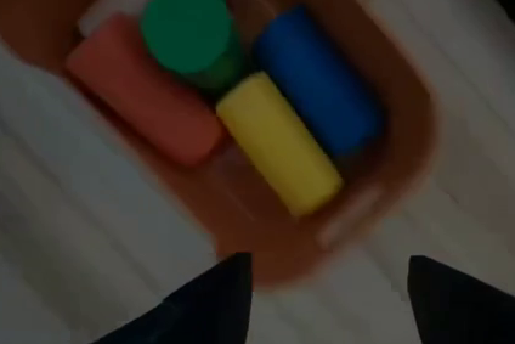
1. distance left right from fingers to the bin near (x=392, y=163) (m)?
right: 0.028
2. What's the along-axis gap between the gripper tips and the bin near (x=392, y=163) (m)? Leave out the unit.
0.061
